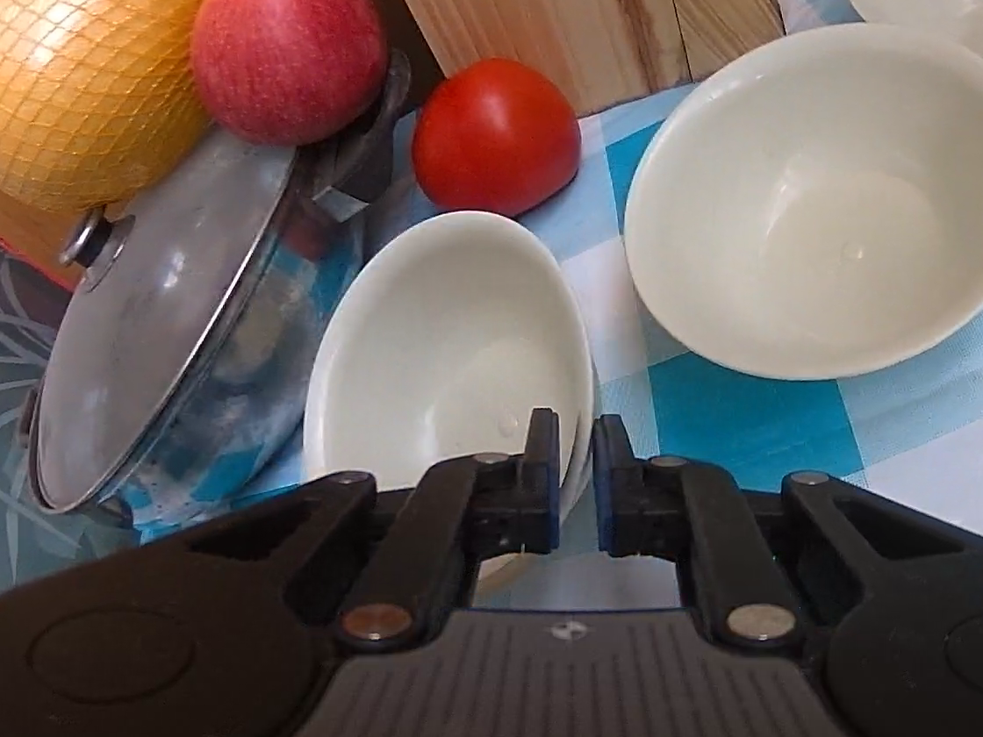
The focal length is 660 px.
Question: Identify the smaller object in real life: the large white bowl seen at (836, 199) or the tomato seen at (496, 143).
Answer: the tomato

Question: Measured against the large white bowl seen at (836, 199), does the smaller white bowl seen at (456, 333) sit left or right in the frame?
Answer: left

Question: quick one: does the large white bowl seen at (836, 199) move right or left to get to the tomato seen at (496, 143)?
Answer: left

Question: For moving the large white bowl seen at (836, 199) to the smaller white bowl seen at (456, 333), state the direction in the image: up or down.
Answer: down

